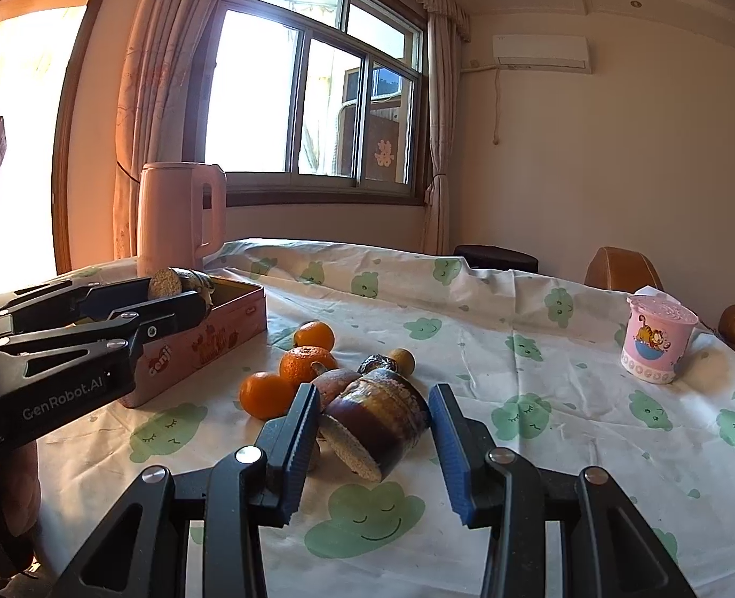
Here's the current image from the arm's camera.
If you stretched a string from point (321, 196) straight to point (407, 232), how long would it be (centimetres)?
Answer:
87.6 centimeters.
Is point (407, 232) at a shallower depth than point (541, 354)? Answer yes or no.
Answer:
No.
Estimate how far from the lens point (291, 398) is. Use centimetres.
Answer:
22.0 centimeters.
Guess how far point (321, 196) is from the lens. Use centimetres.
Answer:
168.0 centimeters.
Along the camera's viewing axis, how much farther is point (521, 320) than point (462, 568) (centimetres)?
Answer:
29.5 centimeters.
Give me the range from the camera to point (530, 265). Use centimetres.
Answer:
191.6 centimeters.
